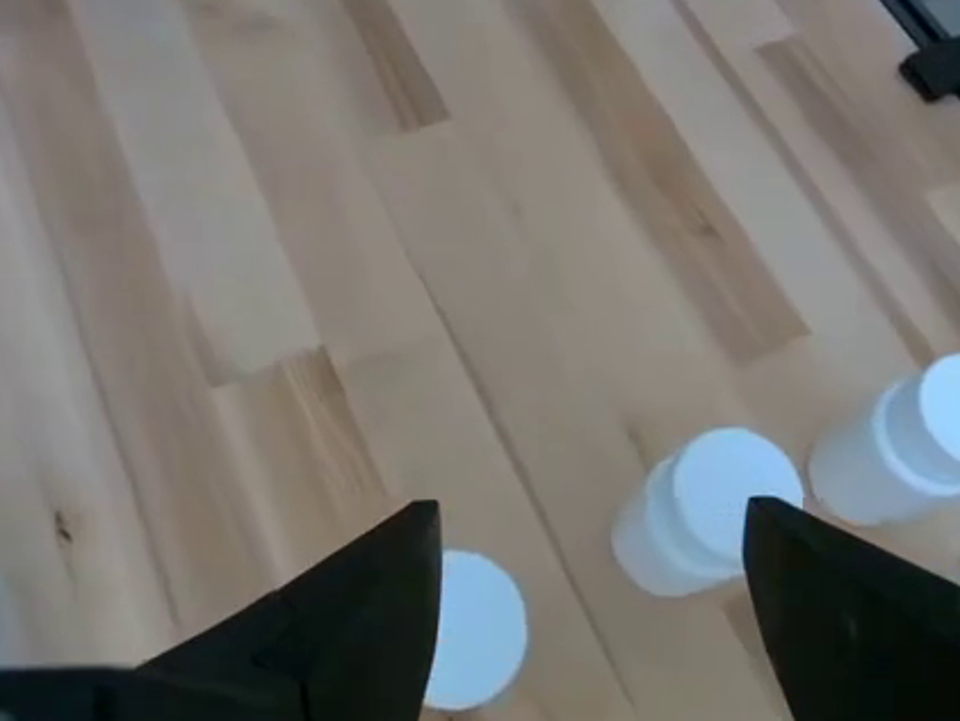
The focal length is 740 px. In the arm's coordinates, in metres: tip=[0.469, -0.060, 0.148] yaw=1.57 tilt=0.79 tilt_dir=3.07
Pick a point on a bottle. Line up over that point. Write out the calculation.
Bottle: pixel (942, 432)
Going straight down, the gripper lands at: (536, 654)
Error right in the image: about 0.111 m
Error up in the image: about 0.053 m
Image right, in the arm's axes = (cos(yaw), sin(yaw)) = (cos(1.57), sin(1.57)) = (0.001, 1.000)
Image up, in the arm's axes = (-sin(yaw), cos(yaw)) = (-1.000, 0.001)
Move = error right * image right + error up * image up = 0.111 * (0.001, 1.000) + 0.053 * (-1.000, 0.001) = (-0.053, 0.111) m
Goal = tip + move = (0.469, -0.060) + (-0.053, 0.111) = (0.416, 0.051) m
Length of the move = sqrt((-0.053)^2 + 0.111^2) = 0.123 m
Lined up before the move (within 0.02 m)? 0.123 >= 0.02, so no
